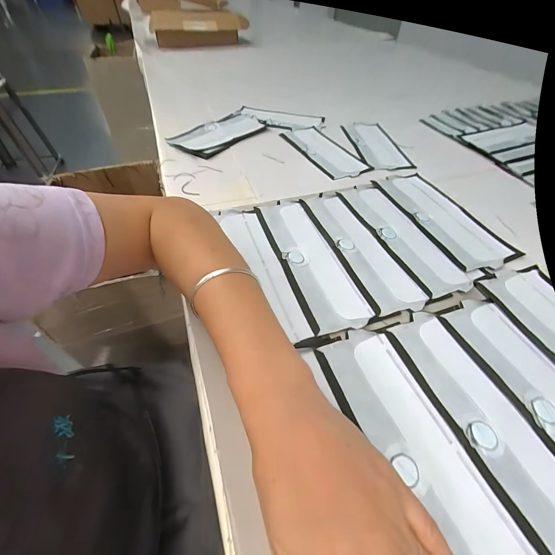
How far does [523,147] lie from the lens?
2.032 ft

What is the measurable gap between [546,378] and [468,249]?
18.0cm

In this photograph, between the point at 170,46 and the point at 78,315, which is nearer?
the point at 78,315

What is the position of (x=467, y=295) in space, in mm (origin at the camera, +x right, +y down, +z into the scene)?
(232, 22, 338)

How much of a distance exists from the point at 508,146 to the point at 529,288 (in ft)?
1.494

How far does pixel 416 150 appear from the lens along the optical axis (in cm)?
60.3

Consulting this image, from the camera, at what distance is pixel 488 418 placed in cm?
24.6

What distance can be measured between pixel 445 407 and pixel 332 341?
115 millimetres

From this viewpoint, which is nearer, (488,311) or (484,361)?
(484,361)

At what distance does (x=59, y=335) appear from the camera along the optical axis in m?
0.445

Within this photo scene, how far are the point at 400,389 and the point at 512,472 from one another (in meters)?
0.096

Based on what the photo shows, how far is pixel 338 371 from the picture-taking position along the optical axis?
0.892ft

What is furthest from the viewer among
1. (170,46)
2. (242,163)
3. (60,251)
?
(170,46)

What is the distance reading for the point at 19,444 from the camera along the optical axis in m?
0.178

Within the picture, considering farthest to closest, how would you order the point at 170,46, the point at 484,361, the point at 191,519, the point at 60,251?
the point at 170,46
the point at 191,519
the point at 484,361
the point at 60,251

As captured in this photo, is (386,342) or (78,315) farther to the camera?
(78,315)

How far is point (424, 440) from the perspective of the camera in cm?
23.3

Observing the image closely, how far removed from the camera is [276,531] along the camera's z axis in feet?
0.500

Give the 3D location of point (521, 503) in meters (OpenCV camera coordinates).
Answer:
(0.184, 0.170, 0.209)

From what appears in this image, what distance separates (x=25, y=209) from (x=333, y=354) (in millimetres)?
279

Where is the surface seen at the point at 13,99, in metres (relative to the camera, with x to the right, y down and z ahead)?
(-1.488, -1.005, 1.562)

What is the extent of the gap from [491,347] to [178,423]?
17.30 inches

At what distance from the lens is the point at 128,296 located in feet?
1.483
